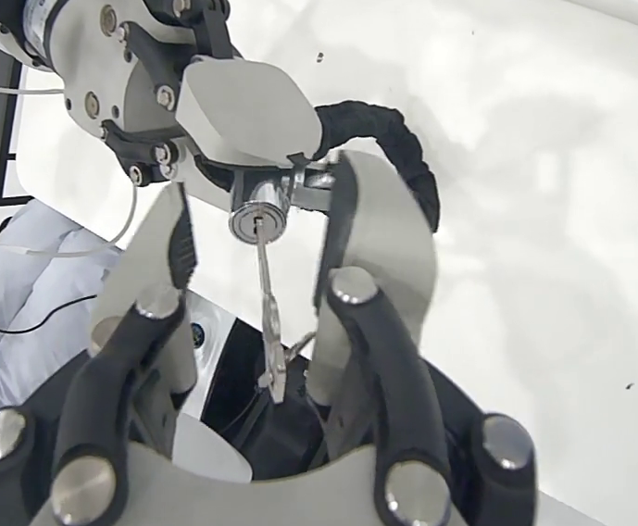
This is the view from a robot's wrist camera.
pixel <619, 366> camera distance: 36.6 cm
nearer item, pixel <29, 387> vs pixel <88, 172>: pixel <88, 172>
pixel <54, 270> camera distance: 74.8 cm
distance from camera to pixel <224, 176>: 16.4 cm
